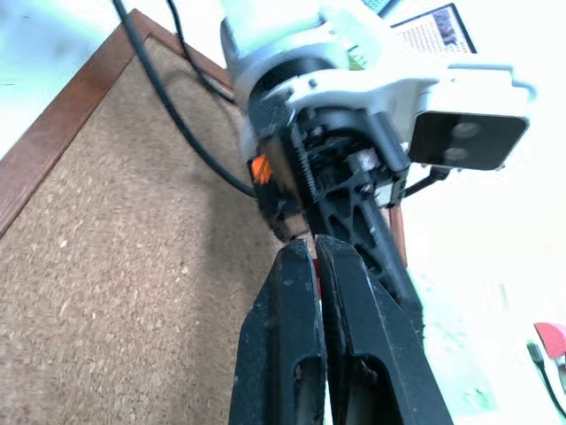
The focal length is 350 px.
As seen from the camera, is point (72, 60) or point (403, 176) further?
point (72, 60)

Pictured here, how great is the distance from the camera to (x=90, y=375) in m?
0.135

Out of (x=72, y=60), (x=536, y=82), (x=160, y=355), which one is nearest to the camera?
(x=536, y=82)

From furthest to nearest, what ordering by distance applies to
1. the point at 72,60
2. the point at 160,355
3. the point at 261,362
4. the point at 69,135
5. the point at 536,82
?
the point at 72,60 → the point at 69,135 → the point at 160,355 → the point at 536,82 → the point at 261,362

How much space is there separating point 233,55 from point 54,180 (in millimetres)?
101

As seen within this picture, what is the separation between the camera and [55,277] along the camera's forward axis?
0.142 metres

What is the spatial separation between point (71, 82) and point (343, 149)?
158 millimetres

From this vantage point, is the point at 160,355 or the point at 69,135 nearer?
the point at 160,355

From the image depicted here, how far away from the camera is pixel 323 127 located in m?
0.132

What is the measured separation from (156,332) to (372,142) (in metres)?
0.125

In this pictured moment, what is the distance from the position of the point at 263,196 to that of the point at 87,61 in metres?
0.145

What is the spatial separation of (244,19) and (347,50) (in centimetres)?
4.8

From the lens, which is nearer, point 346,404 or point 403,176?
point 346,404

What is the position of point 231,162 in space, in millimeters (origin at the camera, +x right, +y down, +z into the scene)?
(-32, -35, 238)

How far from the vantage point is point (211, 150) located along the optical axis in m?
0.231

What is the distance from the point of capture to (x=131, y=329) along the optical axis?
15.2 cm

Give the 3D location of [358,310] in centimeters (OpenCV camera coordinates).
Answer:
(1.5, 1.8, 6.6)

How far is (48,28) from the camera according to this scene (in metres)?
0.201

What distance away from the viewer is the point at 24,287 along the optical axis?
0.441ft

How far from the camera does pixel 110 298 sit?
0.152 m

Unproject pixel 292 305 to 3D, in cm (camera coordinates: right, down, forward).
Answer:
(0.3, 1.8, 6.8)

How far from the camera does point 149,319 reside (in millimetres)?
159

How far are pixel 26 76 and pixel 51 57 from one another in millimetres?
22
